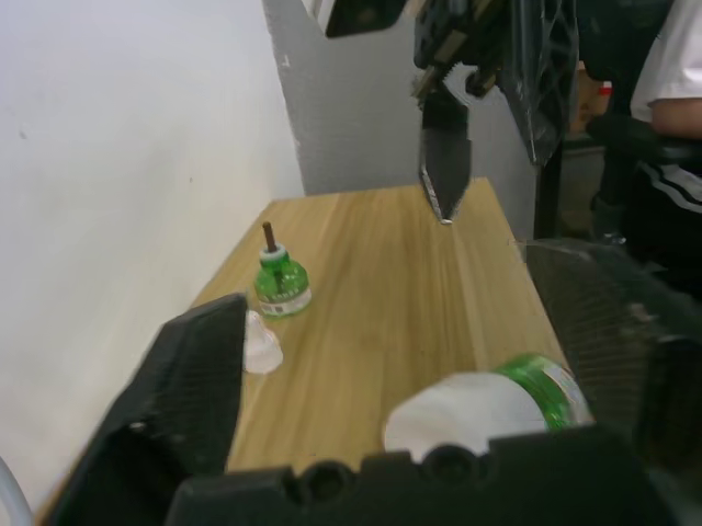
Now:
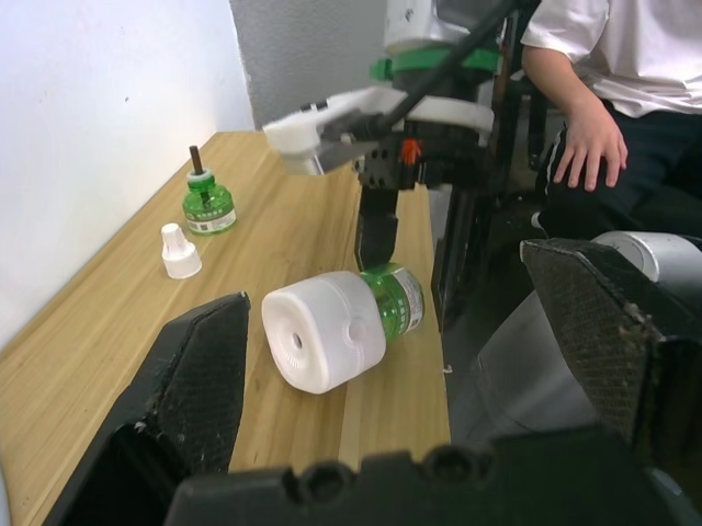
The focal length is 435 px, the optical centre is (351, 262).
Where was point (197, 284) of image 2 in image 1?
[282, 379]
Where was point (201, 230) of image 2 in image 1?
[275, 313]
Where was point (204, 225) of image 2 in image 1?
[279, 307]
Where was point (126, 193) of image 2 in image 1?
[191, 275]
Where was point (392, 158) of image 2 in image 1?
moved
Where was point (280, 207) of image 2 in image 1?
[357, 280]
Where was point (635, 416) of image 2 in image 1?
on the gripper
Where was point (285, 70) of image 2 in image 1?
[334, 133]
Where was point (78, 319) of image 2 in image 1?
hidden
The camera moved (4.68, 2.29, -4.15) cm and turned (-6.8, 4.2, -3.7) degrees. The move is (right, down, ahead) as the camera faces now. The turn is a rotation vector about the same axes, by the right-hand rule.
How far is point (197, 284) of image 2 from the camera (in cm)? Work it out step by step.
Same point in image 1: (282, 379)
Lens distortion: small
Corrected for the turn = (282, 379) rotated by (6.8, -4.2, 3.7) degrees = (245, 321)
Parallax in x = 245 − 197 = 48 px
Pixels from centre = 245 − 351 = -106 px
Depth = (focal length × move right − pixels from centre × move ahead) ÷ parallax = (435 × 4.68 − (-106) × (-4.15)) ÷ 48 = (2035.8 − 439.9) ÷ 48 = 1595.9 ÷ 48 = 33.2 cm
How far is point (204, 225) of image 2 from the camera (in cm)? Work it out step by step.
Same point in image 1: (279, 307)
Lens distortion: small
Corrected for the turn = (279, 307) rotated by (6.8, -4.2, 3.7) degrees = (245, 250)
Parallax in x = 245 − 204 = 41 px
Pixels from centre = 245 − 351 = -106 px
Depth = (focal length × move right − pixels from centre × move ahead) ÷ parallax = (435 × 4.68 − (-106) × (-4.15)) ÷ 41 = (2035.8 − 439.9) ÷ 41 = 1595.9 ÷ 41 = 38.9 cm
